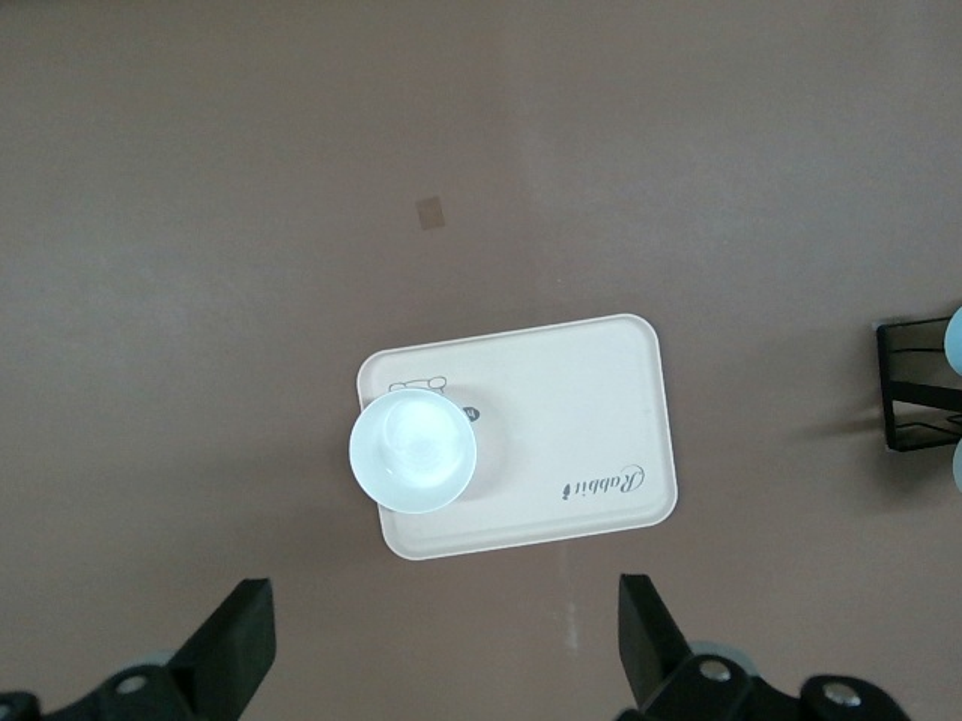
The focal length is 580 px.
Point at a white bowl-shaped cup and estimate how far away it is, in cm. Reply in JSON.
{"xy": [414, 452], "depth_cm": 58.5}
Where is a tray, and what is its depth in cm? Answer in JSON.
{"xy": [586, 407], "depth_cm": 59.5}
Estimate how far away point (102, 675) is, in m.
0.623
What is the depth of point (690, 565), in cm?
60.9
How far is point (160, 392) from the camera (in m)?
0.599
